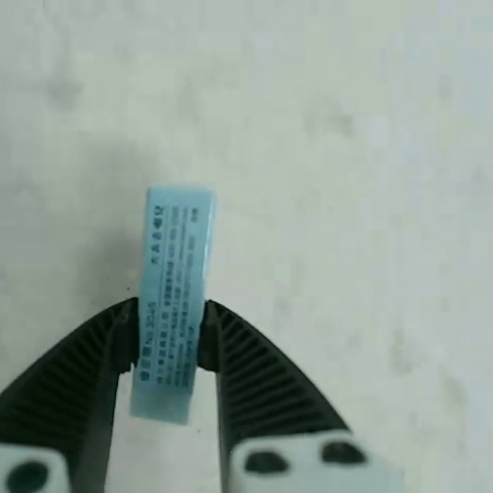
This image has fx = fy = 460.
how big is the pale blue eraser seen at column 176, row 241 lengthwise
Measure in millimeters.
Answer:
64
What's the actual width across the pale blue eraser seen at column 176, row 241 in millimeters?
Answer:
17
